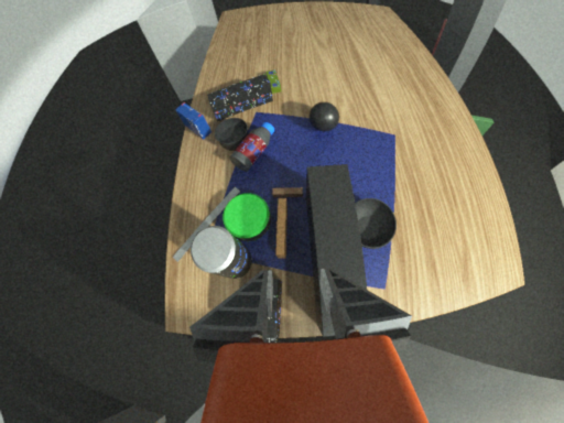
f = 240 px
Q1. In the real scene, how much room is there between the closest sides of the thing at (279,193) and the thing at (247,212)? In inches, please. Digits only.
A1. 0.8

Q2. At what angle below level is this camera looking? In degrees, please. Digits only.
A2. 70

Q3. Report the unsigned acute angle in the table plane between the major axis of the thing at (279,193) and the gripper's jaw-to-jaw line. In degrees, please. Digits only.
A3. 2

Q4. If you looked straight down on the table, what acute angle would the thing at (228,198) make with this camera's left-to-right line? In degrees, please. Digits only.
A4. 50

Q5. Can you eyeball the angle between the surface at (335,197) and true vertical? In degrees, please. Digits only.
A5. 90

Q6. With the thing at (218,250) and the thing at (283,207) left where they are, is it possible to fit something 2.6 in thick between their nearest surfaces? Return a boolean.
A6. False

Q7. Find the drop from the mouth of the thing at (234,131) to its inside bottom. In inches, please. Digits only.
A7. 1.0

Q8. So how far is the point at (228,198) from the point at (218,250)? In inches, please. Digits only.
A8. 6.9

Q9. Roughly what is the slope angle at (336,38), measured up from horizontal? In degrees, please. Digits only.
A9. 0

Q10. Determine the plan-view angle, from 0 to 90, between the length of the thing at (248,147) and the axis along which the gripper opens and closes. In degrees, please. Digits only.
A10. 56

